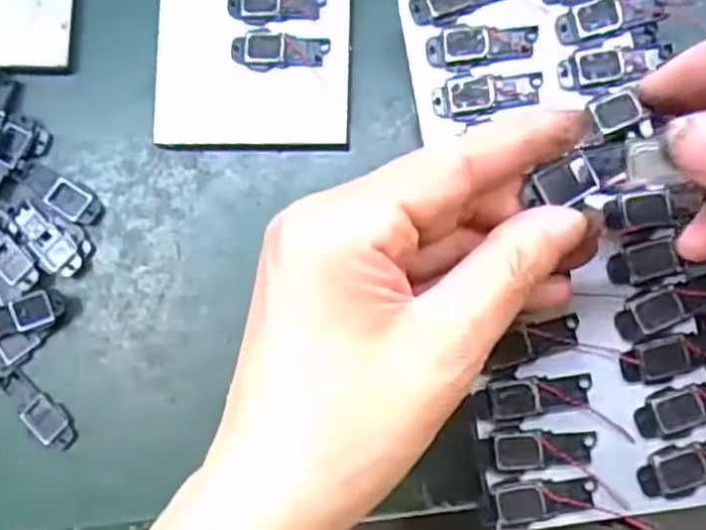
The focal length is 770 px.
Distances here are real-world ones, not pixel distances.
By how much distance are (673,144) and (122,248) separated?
220mm

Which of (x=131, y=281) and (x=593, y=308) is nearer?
(x=593, y=308)

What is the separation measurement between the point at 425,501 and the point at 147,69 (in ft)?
0.696

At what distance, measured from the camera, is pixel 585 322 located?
0.272m

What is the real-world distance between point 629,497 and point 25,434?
0.775 ft

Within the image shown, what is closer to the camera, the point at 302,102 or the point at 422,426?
the point at 422,426

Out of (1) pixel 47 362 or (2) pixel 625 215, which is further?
(1) pixel 47 362

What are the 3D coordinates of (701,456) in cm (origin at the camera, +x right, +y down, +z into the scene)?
(11.8, 6.4, 26.0)

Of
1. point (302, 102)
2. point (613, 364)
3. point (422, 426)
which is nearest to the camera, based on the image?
point (422, 426)

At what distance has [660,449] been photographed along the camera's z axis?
26.5 cm

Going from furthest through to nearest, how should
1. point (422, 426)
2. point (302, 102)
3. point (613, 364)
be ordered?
point (302, 102) → point (613, 364) → point (422, 426)

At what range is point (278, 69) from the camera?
315 mm

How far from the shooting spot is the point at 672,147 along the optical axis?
19.6cm

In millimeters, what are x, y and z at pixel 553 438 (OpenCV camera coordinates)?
(70, 60, 269)

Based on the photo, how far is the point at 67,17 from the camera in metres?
0.330

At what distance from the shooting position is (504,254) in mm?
209

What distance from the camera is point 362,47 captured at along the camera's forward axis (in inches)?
12.50

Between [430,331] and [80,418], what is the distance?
184 mm

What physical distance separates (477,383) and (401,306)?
8.7 centimetres

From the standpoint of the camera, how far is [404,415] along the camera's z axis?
191mm

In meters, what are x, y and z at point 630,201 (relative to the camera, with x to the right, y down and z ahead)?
(0.098, -0.022, 0.271)

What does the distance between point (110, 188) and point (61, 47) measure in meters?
0.064

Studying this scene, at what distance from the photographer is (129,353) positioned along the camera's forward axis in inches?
12.48
